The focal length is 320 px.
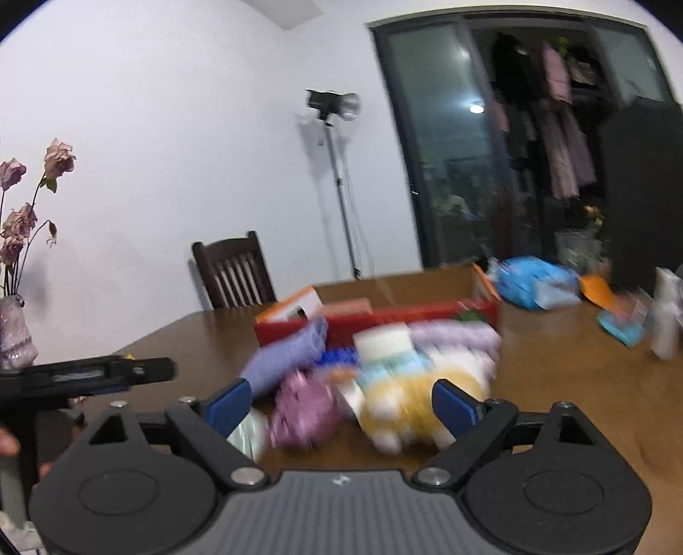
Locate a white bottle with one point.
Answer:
[666,315]

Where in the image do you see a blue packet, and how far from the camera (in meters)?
(538, 285), 0.431 meters

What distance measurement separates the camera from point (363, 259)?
2.019m

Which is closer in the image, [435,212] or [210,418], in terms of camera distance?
[210,418]

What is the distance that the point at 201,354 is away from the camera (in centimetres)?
55.8

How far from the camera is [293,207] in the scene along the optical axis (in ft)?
5.625

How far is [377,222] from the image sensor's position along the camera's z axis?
192.2 centimetres

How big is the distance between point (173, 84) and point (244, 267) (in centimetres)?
83.0

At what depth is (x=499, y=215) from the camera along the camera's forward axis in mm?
1460

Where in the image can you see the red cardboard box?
[384, 319]

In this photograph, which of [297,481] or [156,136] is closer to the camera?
[297,481]

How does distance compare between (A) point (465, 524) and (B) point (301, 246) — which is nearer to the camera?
(A) point (465, 524)

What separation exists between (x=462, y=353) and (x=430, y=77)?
2.096 metres

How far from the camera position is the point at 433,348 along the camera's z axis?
303 mm

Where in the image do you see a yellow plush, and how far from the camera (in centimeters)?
(409, 397), 22.5 centimeters

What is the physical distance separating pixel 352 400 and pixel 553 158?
10.390 feet

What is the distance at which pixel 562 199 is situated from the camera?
233.8 cm

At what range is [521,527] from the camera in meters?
0.035

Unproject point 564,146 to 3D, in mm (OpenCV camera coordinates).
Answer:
(2034, -1491, 2095)

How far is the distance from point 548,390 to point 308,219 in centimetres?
177.1

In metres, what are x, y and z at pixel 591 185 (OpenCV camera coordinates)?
(2.404, -1.194, 2.182)
